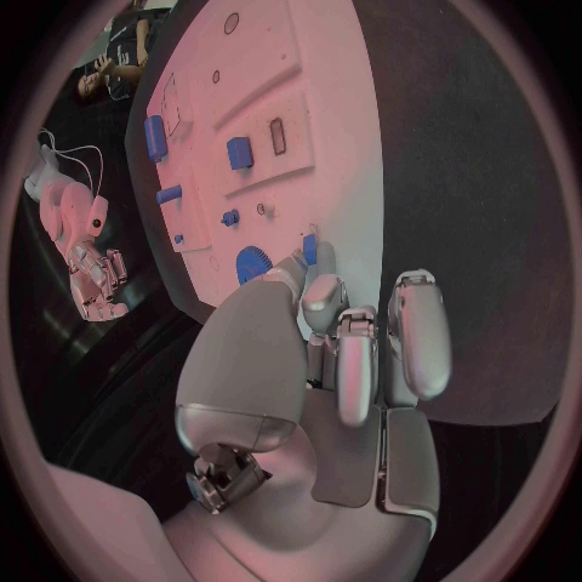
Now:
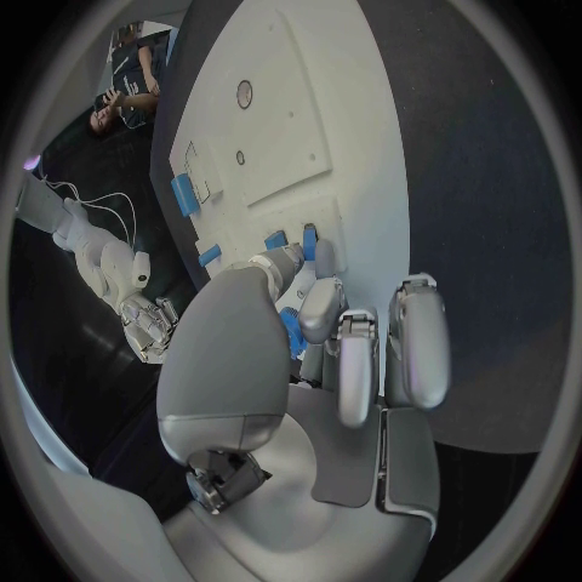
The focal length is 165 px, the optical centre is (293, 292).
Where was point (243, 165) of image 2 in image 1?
[217, 83]
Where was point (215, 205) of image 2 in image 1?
[183, 141]
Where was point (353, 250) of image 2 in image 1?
[320, 144]
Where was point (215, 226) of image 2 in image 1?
[180, 167]
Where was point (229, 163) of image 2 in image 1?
[204, 85]
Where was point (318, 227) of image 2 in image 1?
[284, 121]
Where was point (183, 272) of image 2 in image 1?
[147, 255]
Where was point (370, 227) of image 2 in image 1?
[338, 116]
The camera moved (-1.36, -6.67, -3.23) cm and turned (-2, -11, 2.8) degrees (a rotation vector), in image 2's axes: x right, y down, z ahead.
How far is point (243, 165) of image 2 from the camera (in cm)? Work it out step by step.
Match in image 1: (217, 83)
Lens distortion: too large to triangulate
Depth ≈ 14.3 cm
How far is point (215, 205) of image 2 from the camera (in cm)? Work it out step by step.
Match in image 1: (183, 141)
Lens distortion: too large to triangulate
Depth ≈ 22.2 cm
